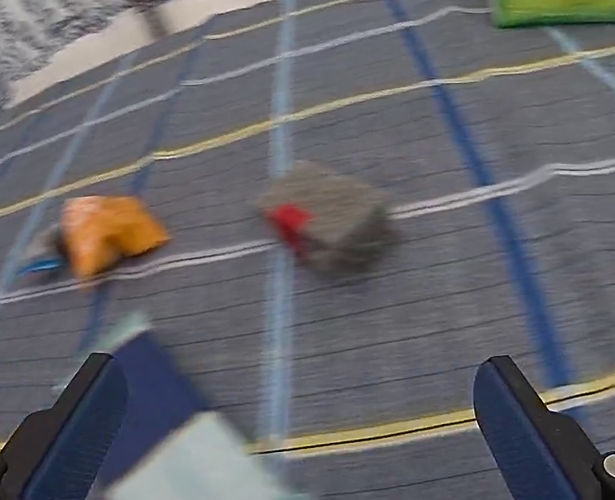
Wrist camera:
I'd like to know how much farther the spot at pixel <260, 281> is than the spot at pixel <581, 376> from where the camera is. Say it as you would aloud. eight centimetres
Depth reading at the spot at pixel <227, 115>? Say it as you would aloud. thirty-seven centimetres
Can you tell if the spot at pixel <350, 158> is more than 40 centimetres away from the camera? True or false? false
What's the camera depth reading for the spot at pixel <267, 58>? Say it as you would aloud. forty-two centimetres
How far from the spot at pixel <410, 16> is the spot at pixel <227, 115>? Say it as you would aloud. eighteen centimetres
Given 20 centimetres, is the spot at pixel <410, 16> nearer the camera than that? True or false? false
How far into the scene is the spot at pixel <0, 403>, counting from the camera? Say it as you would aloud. twenty-three centimetres
